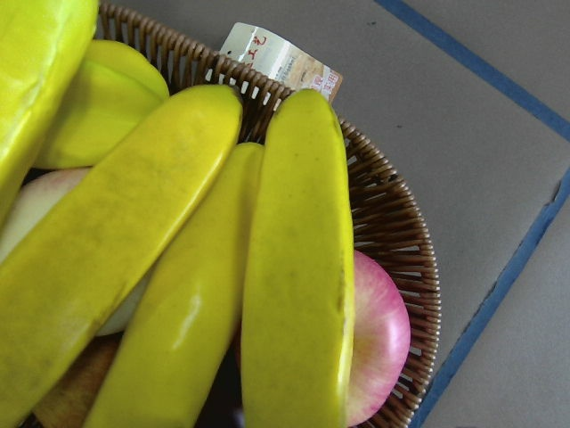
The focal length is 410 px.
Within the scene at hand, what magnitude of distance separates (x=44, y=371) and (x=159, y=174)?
74 millimetres

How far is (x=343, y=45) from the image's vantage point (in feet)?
0.82

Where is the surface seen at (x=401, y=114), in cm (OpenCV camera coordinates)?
(7.1, -6.0, 25.3)

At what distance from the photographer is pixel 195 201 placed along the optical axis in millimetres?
147

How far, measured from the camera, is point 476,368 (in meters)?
0.26

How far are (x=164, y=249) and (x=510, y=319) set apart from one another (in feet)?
0.72

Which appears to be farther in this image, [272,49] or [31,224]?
[272,49]

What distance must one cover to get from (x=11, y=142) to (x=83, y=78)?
0.05 meters

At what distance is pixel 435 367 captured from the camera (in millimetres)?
255

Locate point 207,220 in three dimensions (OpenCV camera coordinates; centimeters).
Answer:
(-2.9, 0.3, 15.5)

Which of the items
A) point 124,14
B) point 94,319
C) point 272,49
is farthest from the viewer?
point 272,49

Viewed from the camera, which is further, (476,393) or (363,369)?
(476,393)

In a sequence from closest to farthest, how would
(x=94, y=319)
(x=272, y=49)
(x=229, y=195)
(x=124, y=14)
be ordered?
(x=94, y=319), (x=229, y=195), (x=124, y=14), (x=272, y=49)

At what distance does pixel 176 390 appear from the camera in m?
0.14

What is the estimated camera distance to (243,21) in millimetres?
246

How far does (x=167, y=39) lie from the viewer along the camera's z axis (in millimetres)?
198

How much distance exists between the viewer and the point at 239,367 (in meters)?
0.15

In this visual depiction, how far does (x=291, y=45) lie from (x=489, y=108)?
129 millimetres

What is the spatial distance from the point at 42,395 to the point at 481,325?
0.24 m

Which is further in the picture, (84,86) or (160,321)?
(84,86)

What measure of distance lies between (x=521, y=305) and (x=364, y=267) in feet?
0.47

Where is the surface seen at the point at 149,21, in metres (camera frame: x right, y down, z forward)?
(-0.066, -0.092, 0.198)

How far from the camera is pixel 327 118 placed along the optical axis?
0.16 metres
